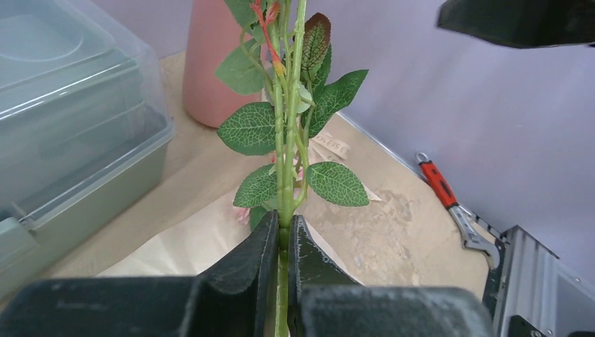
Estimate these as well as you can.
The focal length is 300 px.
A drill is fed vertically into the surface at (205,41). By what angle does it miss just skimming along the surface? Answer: 6 degrees
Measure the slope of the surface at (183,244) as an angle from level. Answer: 4 degrees
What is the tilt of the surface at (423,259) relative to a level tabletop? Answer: 0 degrees
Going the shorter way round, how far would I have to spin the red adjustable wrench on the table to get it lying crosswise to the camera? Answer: 63 degrees
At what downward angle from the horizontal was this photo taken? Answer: 50 degrees
